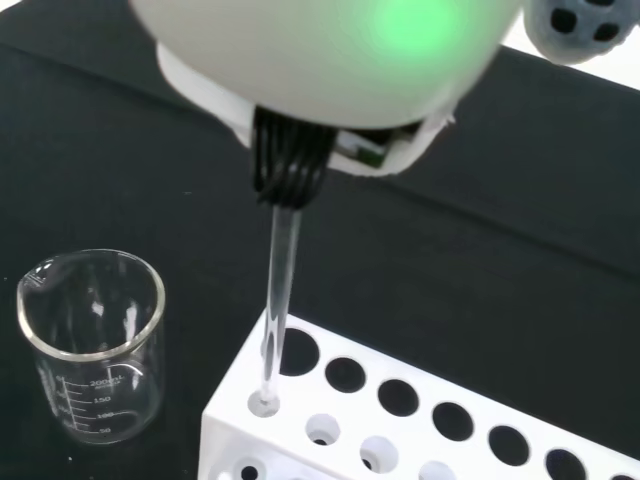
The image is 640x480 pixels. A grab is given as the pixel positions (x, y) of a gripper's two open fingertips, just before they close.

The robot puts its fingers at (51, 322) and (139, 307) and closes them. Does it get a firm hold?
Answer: No

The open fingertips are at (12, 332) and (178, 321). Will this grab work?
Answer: Yes

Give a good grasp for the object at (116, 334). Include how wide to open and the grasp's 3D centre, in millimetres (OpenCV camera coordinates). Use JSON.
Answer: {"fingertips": [[3, 353], [185, 315]], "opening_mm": 89, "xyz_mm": [-116, 49, 321]}

